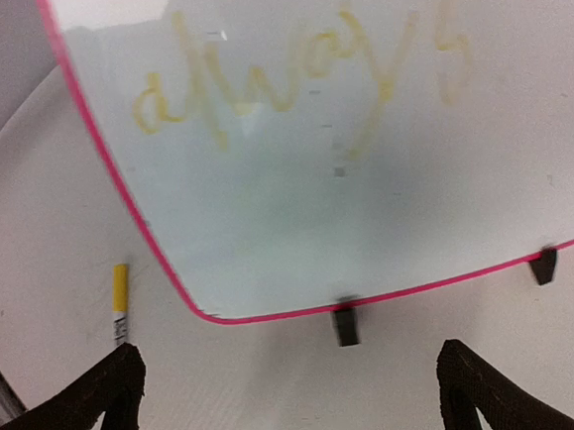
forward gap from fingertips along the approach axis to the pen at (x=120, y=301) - 13.0cm
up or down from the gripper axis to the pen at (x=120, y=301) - Down
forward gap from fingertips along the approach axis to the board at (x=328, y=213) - 8.8cm
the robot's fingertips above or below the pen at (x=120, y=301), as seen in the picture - Below
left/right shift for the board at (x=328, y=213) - 1.7cm to the right
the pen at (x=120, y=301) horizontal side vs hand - Left
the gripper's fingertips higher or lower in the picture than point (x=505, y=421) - Higher
